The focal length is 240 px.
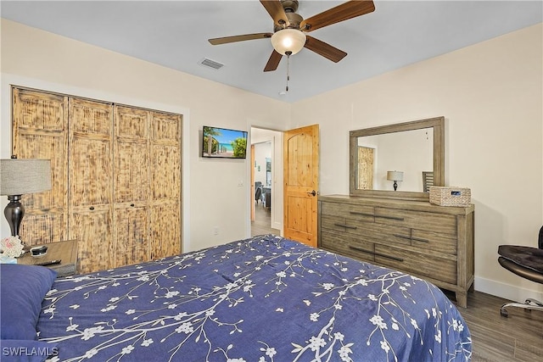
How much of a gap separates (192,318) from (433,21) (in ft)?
10.1

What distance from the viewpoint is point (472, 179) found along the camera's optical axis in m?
2.74

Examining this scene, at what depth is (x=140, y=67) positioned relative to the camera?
307 cm

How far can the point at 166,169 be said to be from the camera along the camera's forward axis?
10.9ft

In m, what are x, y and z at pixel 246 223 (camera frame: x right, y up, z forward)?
(-0.43, -0.74, 4.18)

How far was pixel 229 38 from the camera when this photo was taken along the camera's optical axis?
6.50 ft

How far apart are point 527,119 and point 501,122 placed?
0.63 ft

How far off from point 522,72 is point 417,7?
140 centimetres

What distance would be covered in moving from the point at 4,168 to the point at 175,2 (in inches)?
70.9

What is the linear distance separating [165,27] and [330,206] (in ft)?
9.55

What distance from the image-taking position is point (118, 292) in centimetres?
126

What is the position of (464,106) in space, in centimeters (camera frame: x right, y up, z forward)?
(224, 86, 279)

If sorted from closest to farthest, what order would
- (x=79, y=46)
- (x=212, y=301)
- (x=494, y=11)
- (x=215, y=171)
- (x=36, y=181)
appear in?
(x=212, y=301)
(x=36, y=181)
(x=494, y=11)
(x=79, y=46)
(x=215, y=171)

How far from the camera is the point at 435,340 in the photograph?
1.14m

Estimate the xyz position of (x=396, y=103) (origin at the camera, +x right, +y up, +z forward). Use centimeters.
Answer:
(174, 107, 334)

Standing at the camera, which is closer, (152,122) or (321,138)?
(152,122)

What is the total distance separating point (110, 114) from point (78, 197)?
1.02 m

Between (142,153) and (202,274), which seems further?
(142,153)

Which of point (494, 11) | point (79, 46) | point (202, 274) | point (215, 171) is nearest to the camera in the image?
point (202, 274)

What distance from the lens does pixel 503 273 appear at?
8.35 ft

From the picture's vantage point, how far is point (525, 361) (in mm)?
1686

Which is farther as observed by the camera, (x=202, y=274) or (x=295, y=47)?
(x=295, y=47)

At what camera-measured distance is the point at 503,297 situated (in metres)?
2.52
